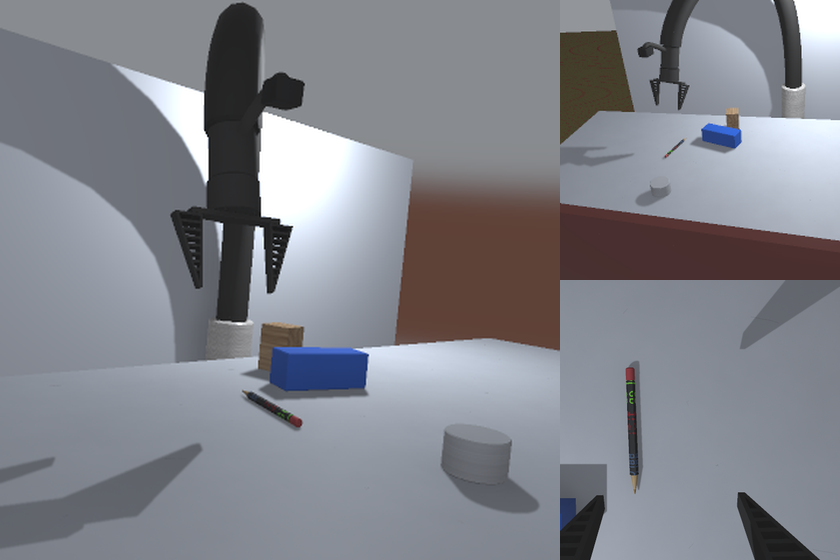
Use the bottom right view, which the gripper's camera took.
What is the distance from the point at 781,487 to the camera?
1.032ft

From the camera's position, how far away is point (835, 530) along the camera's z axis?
0.323m

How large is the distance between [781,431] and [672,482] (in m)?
0.118

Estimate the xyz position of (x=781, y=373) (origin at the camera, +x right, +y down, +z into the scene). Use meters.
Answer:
(0.078, -0.045, 0.309)

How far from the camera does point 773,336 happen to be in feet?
1.005

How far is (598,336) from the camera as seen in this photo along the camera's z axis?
0.286m

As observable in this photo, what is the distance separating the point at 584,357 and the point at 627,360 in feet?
0.134

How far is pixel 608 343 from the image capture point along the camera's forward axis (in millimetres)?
287

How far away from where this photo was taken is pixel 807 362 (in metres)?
0.312

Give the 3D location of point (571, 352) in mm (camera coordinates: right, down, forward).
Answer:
(-123, -65, 284)

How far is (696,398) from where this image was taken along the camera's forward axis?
0.985 ft

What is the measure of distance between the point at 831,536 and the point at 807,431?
0.359 feet

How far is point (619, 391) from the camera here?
29.1cm

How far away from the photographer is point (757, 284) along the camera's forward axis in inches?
11.90

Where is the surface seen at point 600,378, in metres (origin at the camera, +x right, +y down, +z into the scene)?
(-0.096, -0.040, 0.288)
